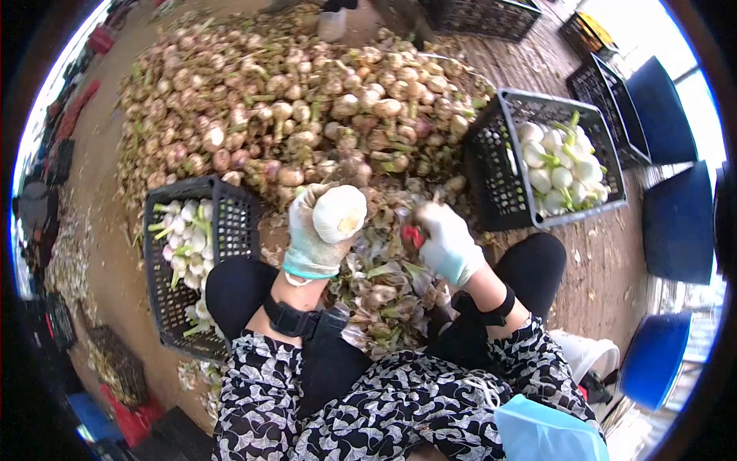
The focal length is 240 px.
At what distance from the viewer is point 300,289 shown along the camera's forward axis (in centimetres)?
24.9

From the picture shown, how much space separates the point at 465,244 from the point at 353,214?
6.00 inches

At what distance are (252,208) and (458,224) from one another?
556 millimetres

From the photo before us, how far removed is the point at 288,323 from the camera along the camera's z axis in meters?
0.24

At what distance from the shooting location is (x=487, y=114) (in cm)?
47.1

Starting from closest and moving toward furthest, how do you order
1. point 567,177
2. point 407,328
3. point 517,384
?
1. point 517,384
2. point 567,177
3. point 407,328

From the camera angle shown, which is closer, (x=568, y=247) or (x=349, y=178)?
(x=349, y=178)

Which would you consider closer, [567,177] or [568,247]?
[567,177]

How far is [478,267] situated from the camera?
10.54 inches

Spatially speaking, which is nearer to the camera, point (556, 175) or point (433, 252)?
point (433, 252)

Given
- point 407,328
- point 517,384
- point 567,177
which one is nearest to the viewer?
point 517,384

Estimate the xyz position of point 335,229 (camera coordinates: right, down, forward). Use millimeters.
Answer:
(-37, 8, 235)

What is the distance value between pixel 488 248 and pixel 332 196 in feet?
1.69

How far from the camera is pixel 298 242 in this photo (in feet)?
0.82

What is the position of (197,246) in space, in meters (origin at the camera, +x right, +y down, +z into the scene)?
(-0.466, 0.066, 0.504)

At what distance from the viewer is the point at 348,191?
24.3cm

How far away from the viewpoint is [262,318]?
0.791 feet

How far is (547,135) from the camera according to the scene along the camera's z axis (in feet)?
1.49

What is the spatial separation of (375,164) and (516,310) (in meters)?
0.51

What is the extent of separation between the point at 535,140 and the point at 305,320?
1.917 ft

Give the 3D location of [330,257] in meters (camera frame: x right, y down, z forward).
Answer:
(-0.047, 0.041, 0.262)

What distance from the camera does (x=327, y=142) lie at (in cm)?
62.9

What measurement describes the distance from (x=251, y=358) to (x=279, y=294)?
0.09 meters
